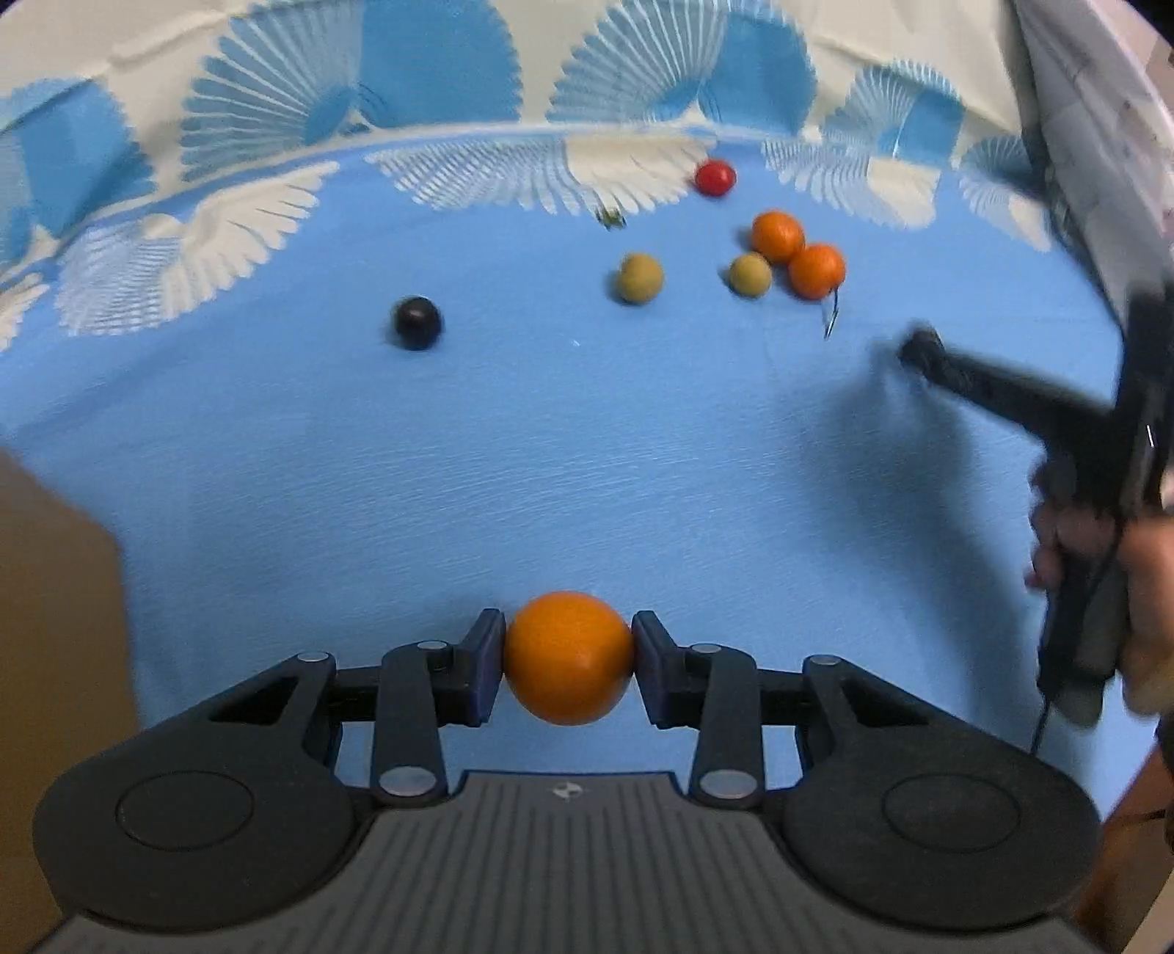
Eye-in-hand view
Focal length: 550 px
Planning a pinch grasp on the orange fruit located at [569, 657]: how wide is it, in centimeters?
About 3.2 centimeters
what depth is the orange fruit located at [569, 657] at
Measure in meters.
About 0.122 meters
